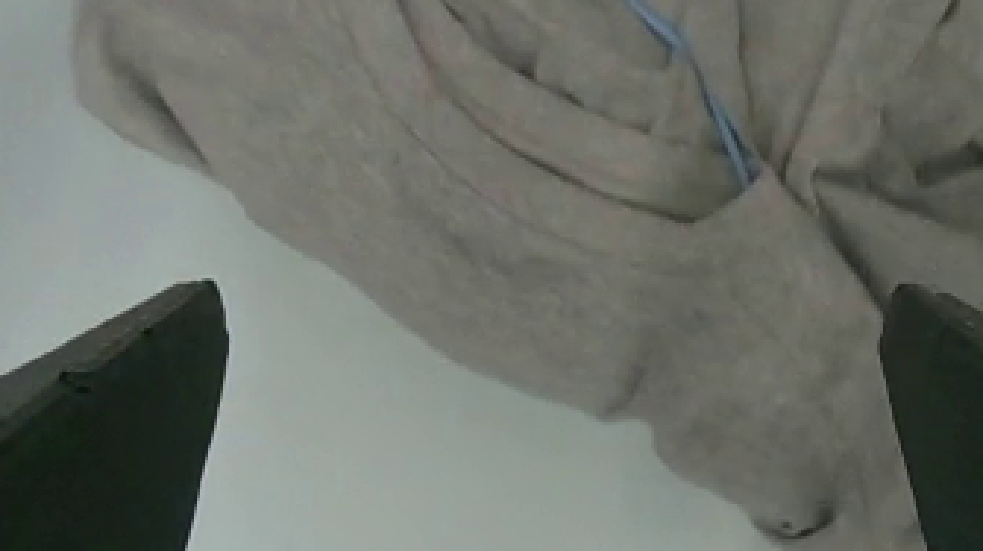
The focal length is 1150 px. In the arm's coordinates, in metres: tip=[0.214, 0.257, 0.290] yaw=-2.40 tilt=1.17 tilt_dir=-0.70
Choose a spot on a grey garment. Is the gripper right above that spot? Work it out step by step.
Grey garment: at (943, 27)
Going straight down, the gripper lands at: (764, 420)
Gap right in the image ≈ 0.065 m
Gap up in the image ≈ 0.124 m
Image right, in the arm's axes = (cos(yaw), sin(yaw)) = (cos(-2.40), sin(-2.40)) = (-0.737, -0.675)
Image up, in the arm's axes = (-sin(yaw), cos(yaw)) = (0.675, -0.737)
Move = gap right × image right + gap up × image up = 0.065 × (-0.737, -0.675) + 0.124 × (0.675, -0.737) = (0.036, -0.135) m
New position = tip + move = (0.214, 0.257) + (0.036, -0.135) = (0.250, 0.122) m
Distance to move = √(0.036² + (-0.135)²) = 0.140 m
Lined up (within 0.02 m)? 0.140 ≥ 0.02, so no
